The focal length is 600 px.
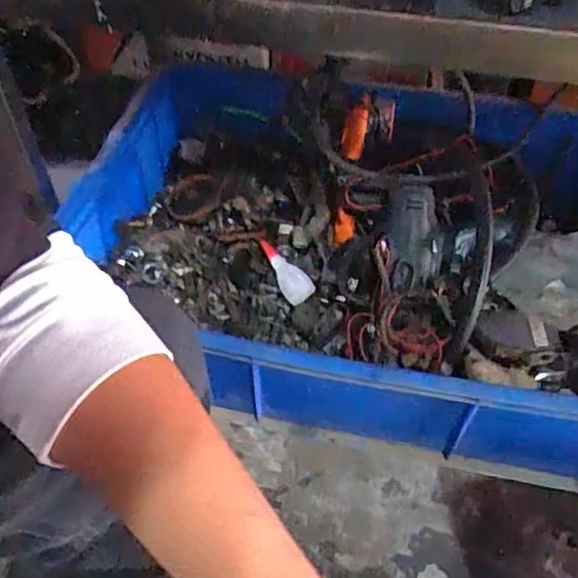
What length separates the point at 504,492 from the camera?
819mm

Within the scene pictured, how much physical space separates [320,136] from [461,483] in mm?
510

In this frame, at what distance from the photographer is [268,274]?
0.747m

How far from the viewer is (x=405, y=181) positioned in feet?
2.232

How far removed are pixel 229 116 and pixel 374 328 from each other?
0.343 m

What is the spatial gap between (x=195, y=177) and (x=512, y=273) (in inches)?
17.77

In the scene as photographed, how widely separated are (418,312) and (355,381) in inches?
4.74

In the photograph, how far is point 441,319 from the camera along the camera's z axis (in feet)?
1.992

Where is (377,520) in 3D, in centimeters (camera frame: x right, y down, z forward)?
(11.5, 30.1, 79.5)

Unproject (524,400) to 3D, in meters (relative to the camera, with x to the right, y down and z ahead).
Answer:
(0.200, 0.095, 0.518)

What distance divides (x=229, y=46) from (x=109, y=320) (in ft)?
0.956

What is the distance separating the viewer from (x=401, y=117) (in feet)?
2.655

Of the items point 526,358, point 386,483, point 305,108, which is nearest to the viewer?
point 526,358

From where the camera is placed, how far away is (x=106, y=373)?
0.937ft

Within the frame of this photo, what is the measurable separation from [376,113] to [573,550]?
611 mm

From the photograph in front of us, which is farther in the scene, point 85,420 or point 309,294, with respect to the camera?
point 309,294

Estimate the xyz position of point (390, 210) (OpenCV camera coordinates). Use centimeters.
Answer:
(11.9, -9.1, 70.4)

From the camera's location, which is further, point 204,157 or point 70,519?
point 204,157

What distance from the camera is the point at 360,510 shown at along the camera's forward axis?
800 mm

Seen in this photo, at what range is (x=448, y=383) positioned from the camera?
0.521m

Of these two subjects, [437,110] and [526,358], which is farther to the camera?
[437,110]

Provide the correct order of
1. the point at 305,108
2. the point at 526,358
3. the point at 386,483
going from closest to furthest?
the point at 526,358 → the point at 305,108 → the point at 386,483

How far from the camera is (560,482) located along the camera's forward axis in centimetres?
64.0
